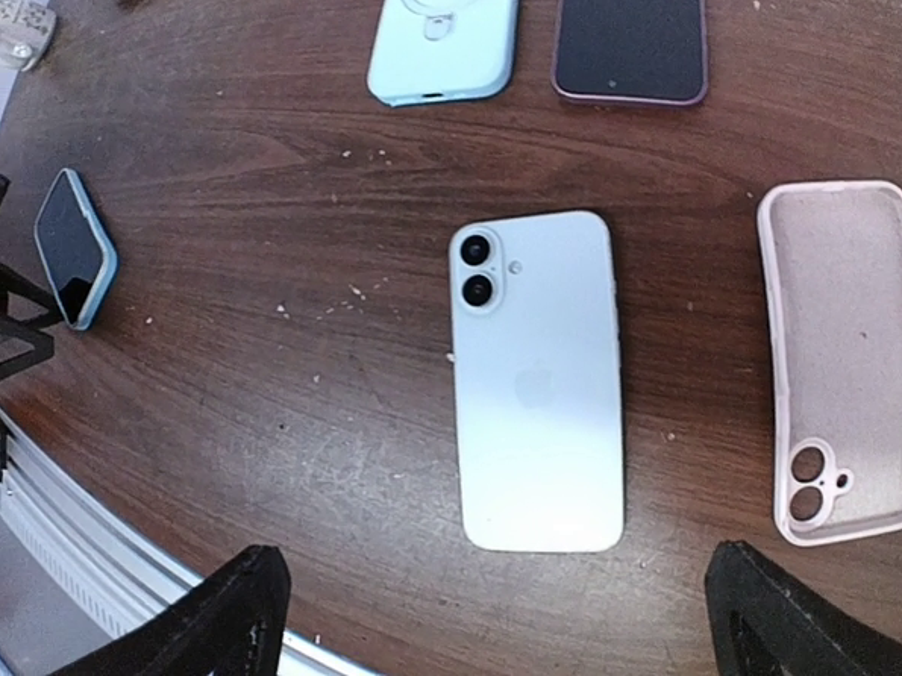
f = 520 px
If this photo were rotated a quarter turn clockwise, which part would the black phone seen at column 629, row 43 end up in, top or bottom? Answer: bottom
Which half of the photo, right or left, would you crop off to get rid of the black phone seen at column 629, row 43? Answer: right
